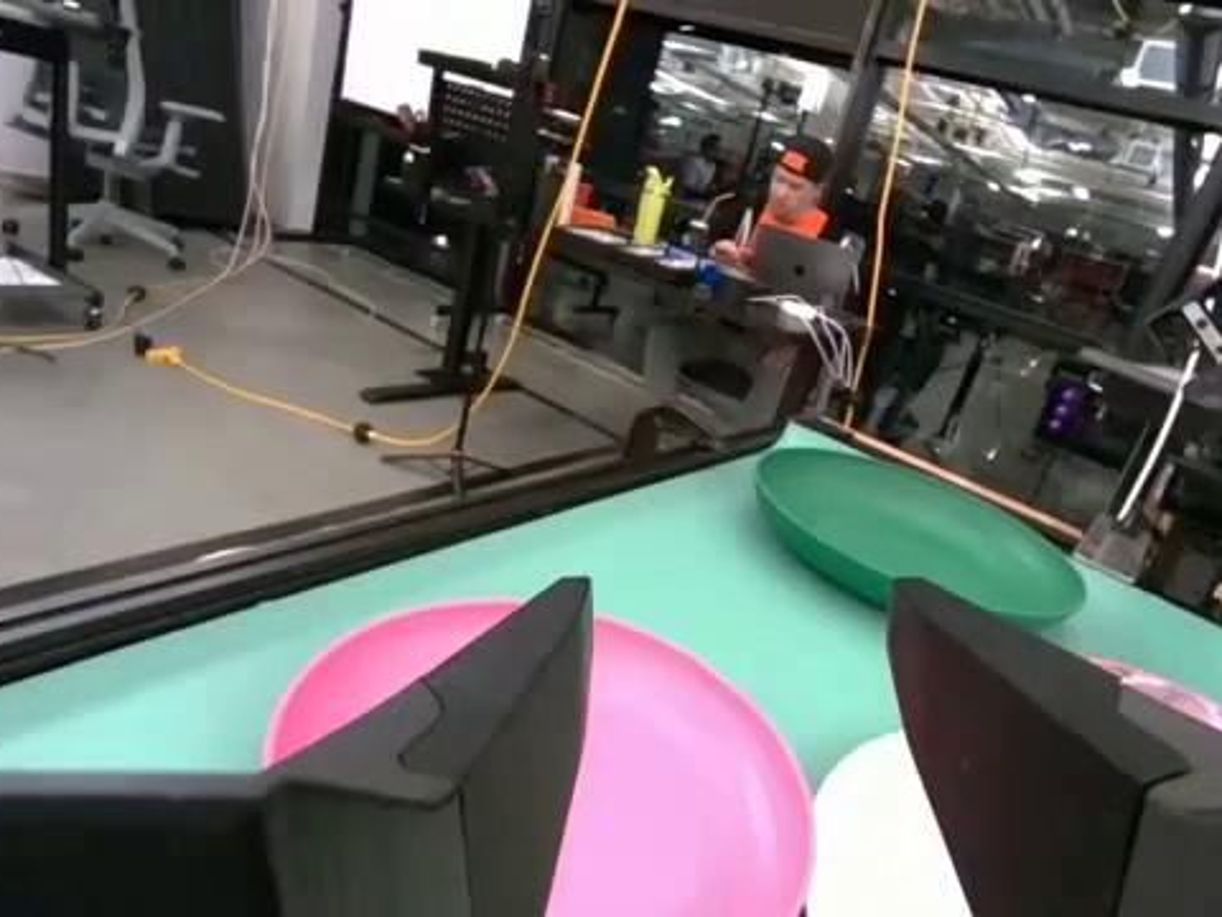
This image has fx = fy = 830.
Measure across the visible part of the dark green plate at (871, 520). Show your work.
Physical span ≈ 23.9 cm
Opposite edges: (756, 475), (1070, 615)
Span in pixels = √((1070 − 756)² + (615 − 475)²) = 344 px
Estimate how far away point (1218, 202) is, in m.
1.05
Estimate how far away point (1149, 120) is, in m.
3.07
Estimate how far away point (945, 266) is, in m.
3.46
